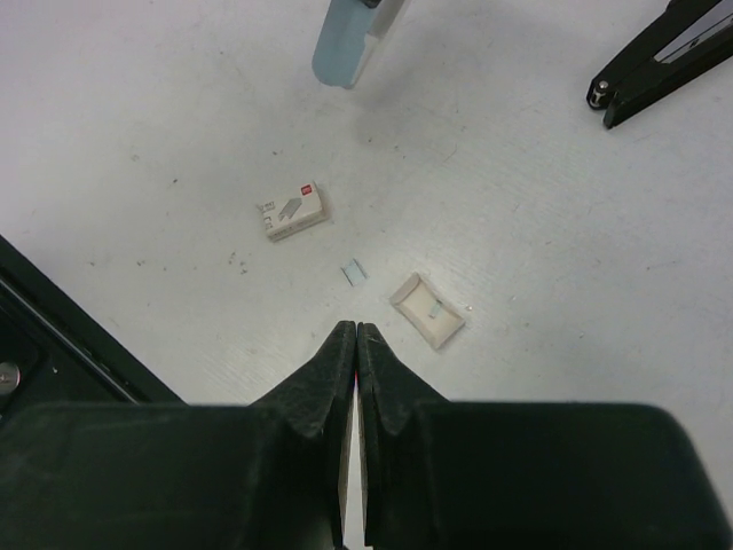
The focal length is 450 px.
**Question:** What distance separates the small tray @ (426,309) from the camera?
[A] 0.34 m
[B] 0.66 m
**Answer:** A

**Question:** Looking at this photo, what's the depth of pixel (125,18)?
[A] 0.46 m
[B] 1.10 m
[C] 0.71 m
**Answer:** A

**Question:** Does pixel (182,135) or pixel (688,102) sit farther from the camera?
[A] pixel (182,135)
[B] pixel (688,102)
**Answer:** A

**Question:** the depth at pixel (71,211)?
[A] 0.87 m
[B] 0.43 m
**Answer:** B

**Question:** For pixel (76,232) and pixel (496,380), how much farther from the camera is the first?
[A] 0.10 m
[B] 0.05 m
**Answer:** A

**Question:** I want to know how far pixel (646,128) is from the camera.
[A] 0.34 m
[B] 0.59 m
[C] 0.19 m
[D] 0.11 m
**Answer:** A

